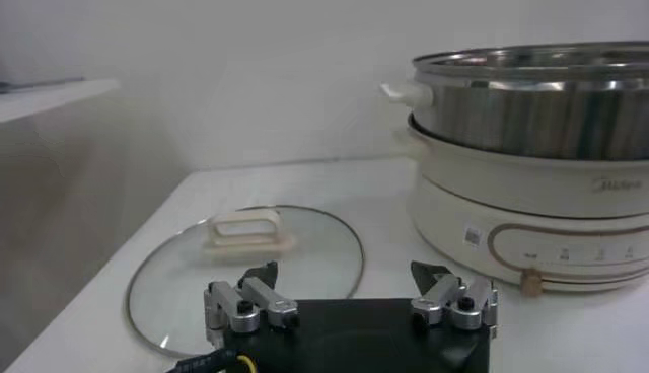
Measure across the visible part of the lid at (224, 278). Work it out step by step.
Real span: about 28.5 cm
Edge pixels: (128, 317), (351, 229)
Apparent span = sqrt((351 - 128)^2 + (317 - 229)^2) = 240 px
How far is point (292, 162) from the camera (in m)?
0.732
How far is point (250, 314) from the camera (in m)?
0.153
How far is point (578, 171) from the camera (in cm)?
27.2
